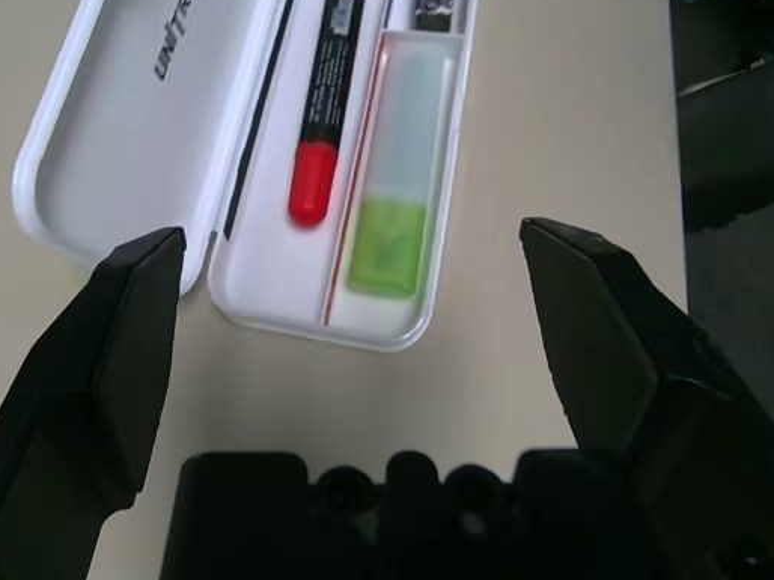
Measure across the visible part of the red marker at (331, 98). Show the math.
Real span ≈ 1.7 cm
Edge pixels: (308, 94), (346, 101)
Span in the image = √((346 - 308)² + (101 - 94)²) = 39 px
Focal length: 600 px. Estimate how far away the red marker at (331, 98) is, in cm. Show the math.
Depth = focal length × real span / span in the image = 600 × 1.7 / 39 = 26.2 cm
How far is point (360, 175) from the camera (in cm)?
24.9
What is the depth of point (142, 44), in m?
0.207
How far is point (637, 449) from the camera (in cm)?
8.0
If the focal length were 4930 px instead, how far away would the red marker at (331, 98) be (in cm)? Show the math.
Depth = focal length × real span / span in the image = 4930 × 1.7 / 39 = 214.9 cm
